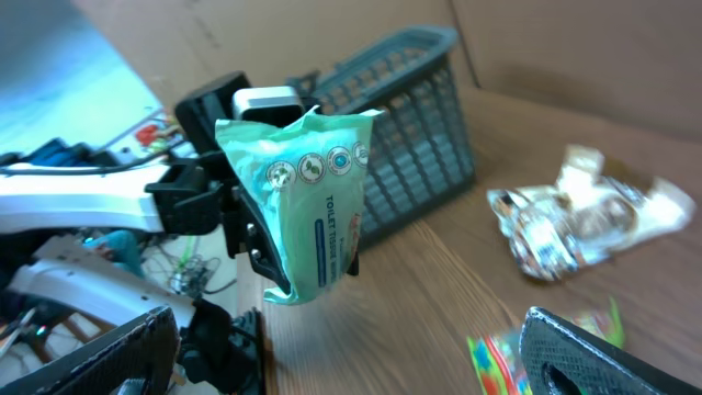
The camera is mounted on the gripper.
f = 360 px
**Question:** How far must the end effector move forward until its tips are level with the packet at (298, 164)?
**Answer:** 3.4 in

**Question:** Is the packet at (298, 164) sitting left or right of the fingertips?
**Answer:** left

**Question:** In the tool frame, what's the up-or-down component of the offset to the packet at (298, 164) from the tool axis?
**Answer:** 0.6 in up

